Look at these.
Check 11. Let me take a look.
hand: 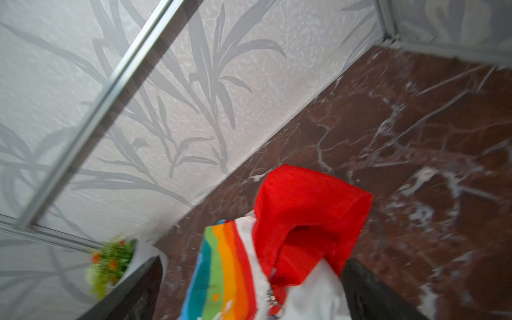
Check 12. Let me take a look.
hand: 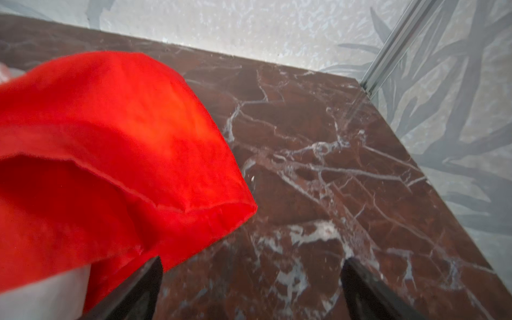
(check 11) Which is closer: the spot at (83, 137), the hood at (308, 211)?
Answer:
hood at (308, 211)
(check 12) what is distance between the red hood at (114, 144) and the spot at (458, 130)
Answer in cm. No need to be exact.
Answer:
45
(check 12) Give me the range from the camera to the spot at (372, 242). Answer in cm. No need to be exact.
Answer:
18
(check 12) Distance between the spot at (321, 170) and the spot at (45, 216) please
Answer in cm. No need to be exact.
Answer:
23
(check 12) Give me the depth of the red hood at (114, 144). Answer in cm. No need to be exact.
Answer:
13
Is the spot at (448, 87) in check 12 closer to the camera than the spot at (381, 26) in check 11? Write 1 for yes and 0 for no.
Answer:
1
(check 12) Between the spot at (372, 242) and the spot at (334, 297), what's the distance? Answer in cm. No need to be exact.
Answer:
7
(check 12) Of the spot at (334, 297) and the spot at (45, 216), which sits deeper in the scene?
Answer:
spot at (334, 297)
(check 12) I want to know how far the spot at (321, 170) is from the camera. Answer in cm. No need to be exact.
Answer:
23
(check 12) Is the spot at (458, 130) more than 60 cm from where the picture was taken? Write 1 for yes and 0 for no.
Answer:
0
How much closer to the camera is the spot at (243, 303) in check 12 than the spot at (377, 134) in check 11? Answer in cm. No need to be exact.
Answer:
22
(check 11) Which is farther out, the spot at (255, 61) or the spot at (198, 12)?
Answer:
spot at (255, 61)
